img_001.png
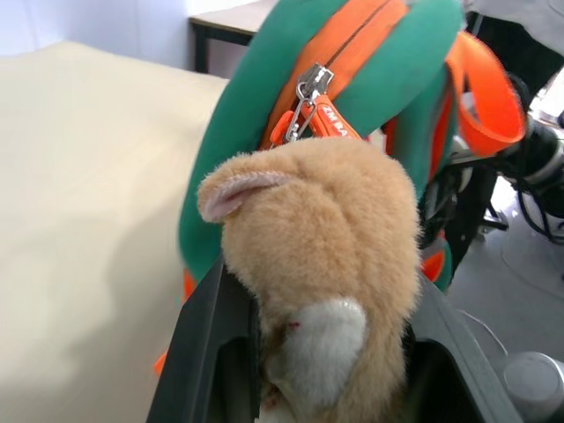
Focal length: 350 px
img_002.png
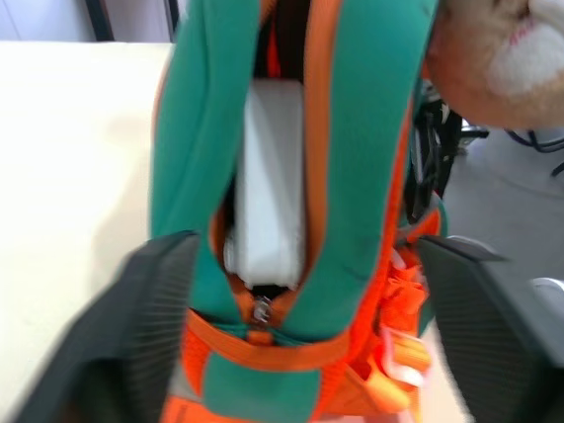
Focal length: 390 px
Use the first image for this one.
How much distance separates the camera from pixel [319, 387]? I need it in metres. Estimated at 0.059 metres.
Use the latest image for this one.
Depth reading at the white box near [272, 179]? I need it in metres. 0.121 metres from the camera.
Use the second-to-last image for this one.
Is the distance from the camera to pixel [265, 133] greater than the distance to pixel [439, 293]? yes
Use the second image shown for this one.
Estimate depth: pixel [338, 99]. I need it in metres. That's 0.103 metres.
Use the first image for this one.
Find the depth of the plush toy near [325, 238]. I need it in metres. 0.059 metres or so.
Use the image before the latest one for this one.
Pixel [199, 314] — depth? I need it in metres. The camera is 0.066 metres from pixel [199, 314].
